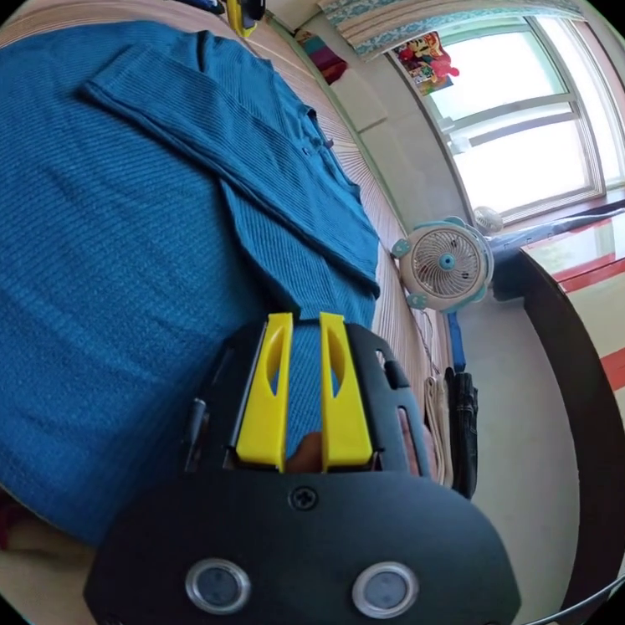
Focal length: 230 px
* **pixel (151, 226) range from camera:** 21.8 cm.
* **pixel (422, 351) camera depth:** 118.8 cm.
* **lens-to-pixel (431, 412) distance:** 91.1 cm.
